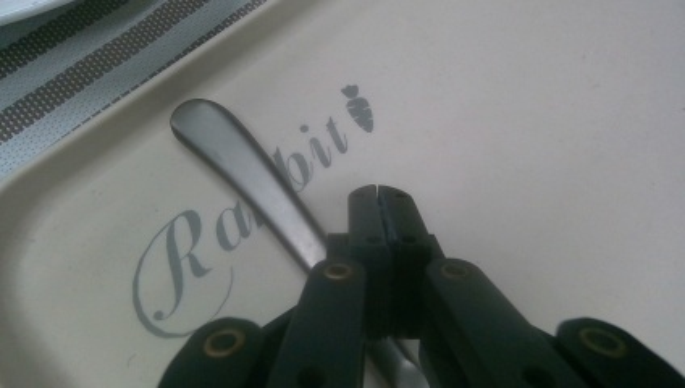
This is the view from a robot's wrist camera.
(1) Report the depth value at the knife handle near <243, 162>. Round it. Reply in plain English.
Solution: Maybe 12 cm.
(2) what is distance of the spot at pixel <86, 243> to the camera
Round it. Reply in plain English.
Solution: Maybe 11 cm.
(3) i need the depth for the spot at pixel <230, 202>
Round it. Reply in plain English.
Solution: Maybe 11 cm.
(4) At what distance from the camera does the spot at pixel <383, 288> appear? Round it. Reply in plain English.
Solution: It's 8 cm away.
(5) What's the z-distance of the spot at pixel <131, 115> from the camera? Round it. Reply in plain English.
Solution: 11 cm or so.
